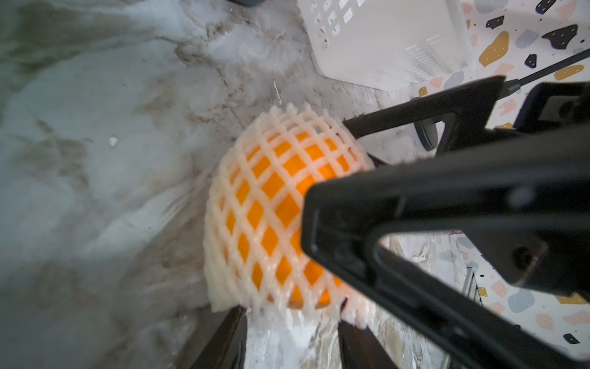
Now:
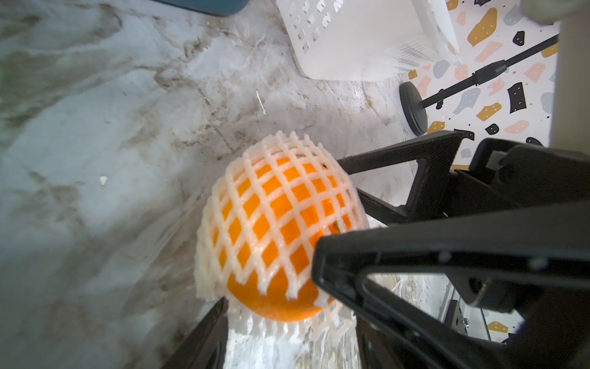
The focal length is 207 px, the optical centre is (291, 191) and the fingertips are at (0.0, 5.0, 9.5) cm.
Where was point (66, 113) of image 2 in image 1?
[82, 69]
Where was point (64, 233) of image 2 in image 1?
[66, 189]
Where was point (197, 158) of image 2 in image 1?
[211, 136]
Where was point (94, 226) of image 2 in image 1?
[98, 187]
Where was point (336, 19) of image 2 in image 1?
[358, 12]
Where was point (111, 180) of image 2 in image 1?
[121, 143]
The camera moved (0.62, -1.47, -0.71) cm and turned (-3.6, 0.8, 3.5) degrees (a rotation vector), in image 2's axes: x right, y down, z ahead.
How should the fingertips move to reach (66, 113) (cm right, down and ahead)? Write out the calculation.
Match in image 1: (82, 69)
Lens distortion: small
Without the rotation = (82, 69) rotated by (3.6, -0.8, -3.5) degrees = (60, 63)
Disparity in y = 63 - 113 = -50 px
Pixels from centre = 63 - 191 = -128 px
Depth = (focal length * move down - pixels from centre * move ahead) / disparity = (207 * (-1.47) - (-128) * (-0.71)) / (-50) = (-304.29 - 90.88) / (-50) = -395.17 / (-50) = 7.9 cm
Right of the camera ~ -8.6 cm
Down from the camera ~ -2.8 cm
From the fingertips = (right, down, depth) - fingertips = (-8.6, -2.8, 7.9) - (0.0, 5.0, 9.5) = (-8.6, -7.8, -1.6) cm
Between the fingers? no
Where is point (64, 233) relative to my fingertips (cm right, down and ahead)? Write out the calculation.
Match in image 1: (66, 189)
Lens distortion: small
Without the rotation = (66, 189) rotated by (3.6, -0.8, -3.5) degrees = (59, 190)
Disparity in y = 190 - 233 = -43 px
Pixels from centre = 190 - 191 = -1 px
Depth = (focal length * move down - pixels from centre * move ahead) / disparity = (207 * (-1.47) - (-1) * (-0.71)) / (-43) = (-304.29 - 0.71) / (-43) = -305 / (-43) = 7.1 cm
Right of the camera = (x - centre x) * depth / focal length = (64 - 291) * 7.1 / 207 = -7.8 cm
Down from the camera = (y - centre y) * depth / focal length = (233 - 191) * 7.1 / 207 = 1.4 cm
From the fingertips = (right, down, depth) - fingertips = (-7.8, 1.4, 7.1) - (0.0, 5.0, 9.5) = (-7.8, -3.6, -2.4) cm
Between the fingers? no
